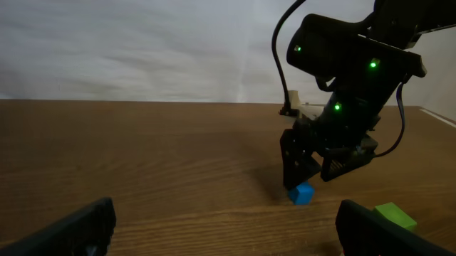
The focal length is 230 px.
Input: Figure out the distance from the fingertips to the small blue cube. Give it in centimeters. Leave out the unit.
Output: 28.7
